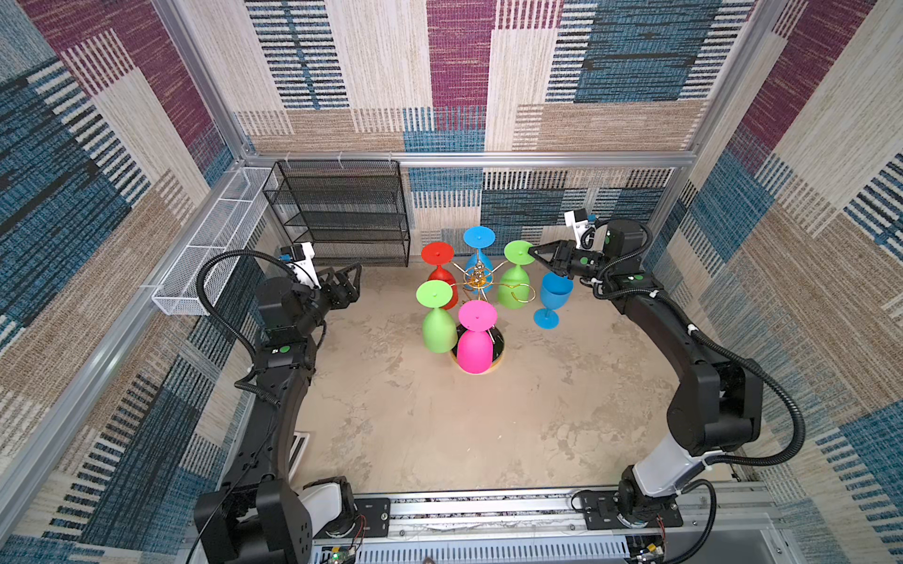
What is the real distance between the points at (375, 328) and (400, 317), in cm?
7.8
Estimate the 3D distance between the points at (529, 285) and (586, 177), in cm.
40.5
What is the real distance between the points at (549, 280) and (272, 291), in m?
0.670
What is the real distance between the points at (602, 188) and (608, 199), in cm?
5.0
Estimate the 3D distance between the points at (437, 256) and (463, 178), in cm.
34.0
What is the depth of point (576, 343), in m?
1.015
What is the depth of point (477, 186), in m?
1.062
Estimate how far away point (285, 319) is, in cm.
56.5
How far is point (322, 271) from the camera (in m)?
0.755
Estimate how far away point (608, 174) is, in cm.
103.3
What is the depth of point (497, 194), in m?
1.083
